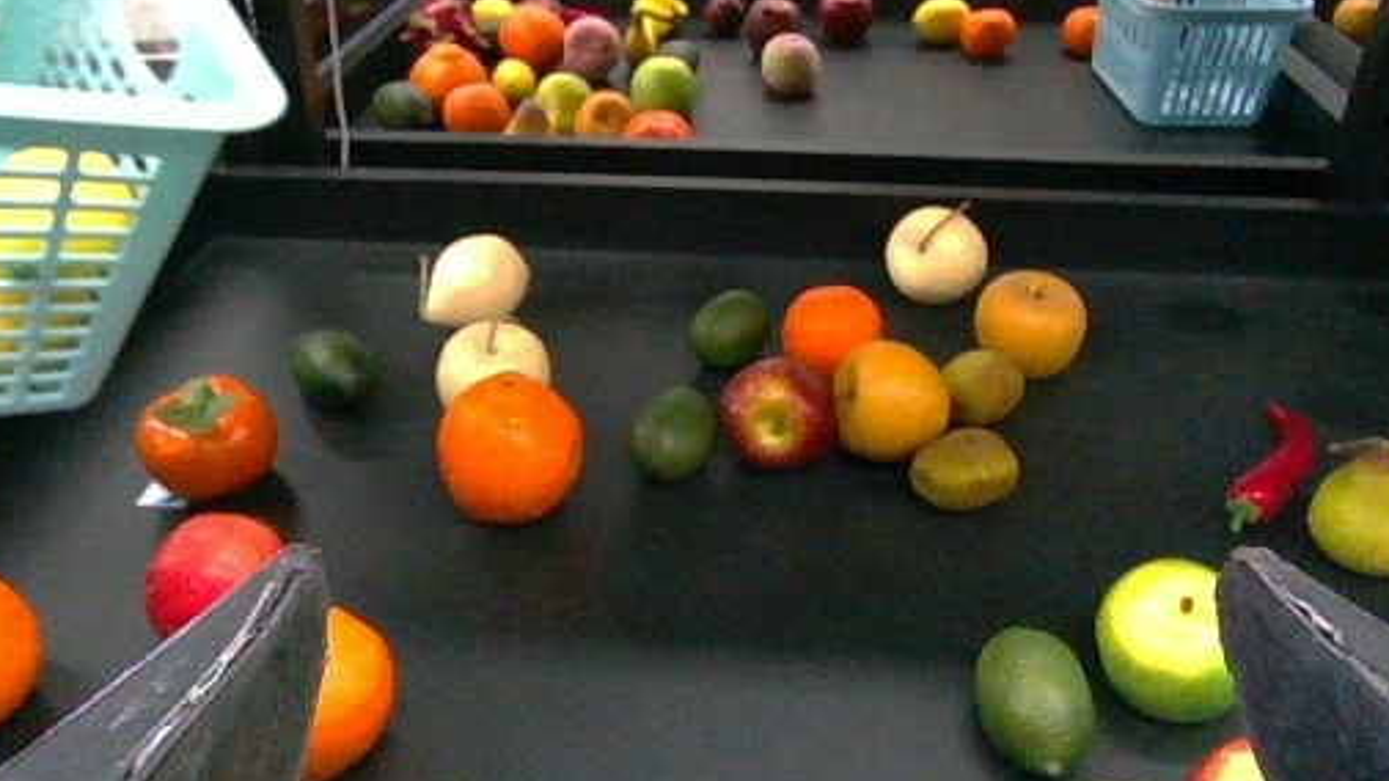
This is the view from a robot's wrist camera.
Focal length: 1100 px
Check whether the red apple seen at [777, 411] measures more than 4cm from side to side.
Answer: yes
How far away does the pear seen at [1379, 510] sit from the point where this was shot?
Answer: approximately 68cm
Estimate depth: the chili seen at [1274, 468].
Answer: approximately 75cm
